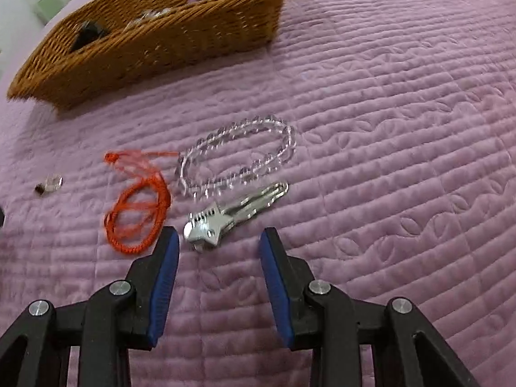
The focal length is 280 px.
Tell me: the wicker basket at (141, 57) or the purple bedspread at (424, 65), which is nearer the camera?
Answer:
purple bedspread
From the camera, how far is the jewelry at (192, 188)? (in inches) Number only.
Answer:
6.1
